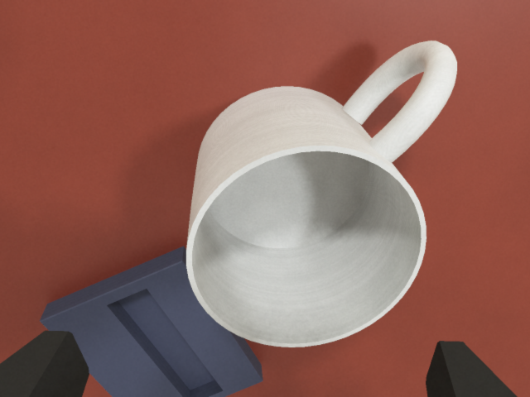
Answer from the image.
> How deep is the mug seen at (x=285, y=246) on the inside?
5.8cm.
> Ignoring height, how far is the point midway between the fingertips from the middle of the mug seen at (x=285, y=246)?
2.4cm.
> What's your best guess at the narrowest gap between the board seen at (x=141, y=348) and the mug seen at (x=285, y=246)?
2.0cm.
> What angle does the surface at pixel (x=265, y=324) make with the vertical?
0°.
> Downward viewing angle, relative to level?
61°.
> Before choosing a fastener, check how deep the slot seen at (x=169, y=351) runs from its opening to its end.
0.9cm.
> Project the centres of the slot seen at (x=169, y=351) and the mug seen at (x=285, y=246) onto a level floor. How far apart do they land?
10.4cm.
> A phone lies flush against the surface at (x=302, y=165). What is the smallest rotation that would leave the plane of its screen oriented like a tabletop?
0°.
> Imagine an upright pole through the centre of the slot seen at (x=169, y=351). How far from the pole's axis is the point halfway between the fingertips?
10.5cm.
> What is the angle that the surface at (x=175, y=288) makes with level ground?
0°.
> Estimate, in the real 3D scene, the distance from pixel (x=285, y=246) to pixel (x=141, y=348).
8.4cm.
